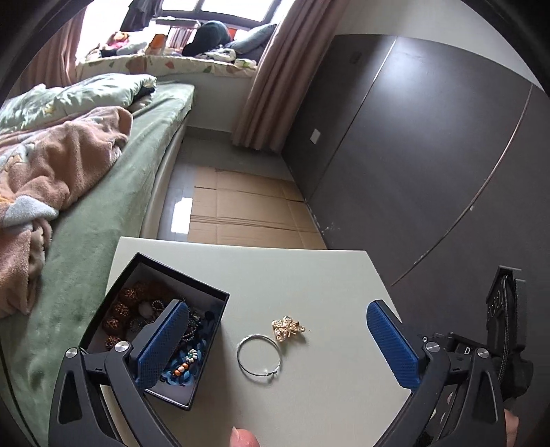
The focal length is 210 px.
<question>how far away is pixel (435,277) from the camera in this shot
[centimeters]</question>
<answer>53.3</answer>
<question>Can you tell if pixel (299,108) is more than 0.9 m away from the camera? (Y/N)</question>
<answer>Y.</answer>
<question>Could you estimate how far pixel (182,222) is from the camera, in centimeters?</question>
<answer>87.3</answer>
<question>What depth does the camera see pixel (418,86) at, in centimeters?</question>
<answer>53.9</answer>
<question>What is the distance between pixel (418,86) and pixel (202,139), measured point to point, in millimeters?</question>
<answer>1503</answer>
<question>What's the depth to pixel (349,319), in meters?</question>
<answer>0.284</answer>
